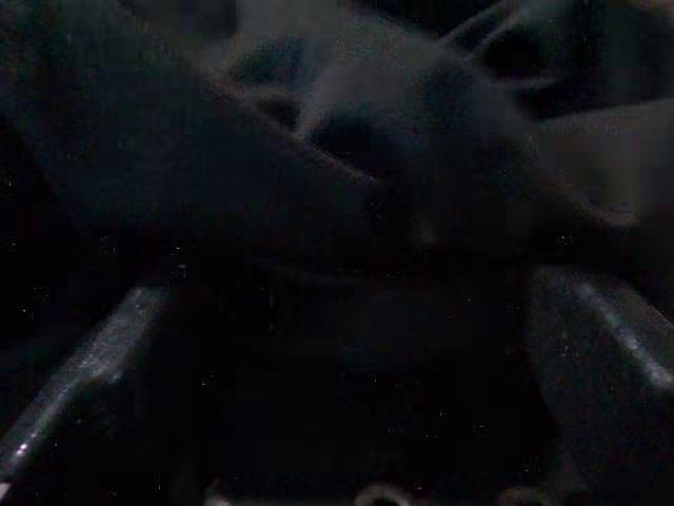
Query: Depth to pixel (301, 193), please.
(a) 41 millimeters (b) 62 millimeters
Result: (b) 62 millimeters
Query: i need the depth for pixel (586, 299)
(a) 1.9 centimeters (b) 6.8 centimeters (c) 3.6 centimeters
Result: (b) 6.8 centimeters
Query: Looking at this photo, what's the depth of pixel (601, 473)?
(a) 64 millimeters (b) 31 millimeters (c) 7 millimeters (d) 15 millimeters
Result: (a) 64 millimeters
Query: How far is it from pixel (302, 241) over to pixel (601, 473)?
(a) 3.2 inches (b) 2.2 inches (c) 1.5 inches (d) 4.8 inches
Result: (b) 2.2 inches
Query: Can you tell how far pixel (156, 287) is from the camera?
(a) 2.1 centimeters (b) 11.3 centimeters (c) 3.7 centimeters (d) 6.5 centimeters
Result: (d) 6.5 centimeters
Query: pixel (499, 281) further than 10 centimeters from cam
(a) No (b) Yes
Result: (a) No
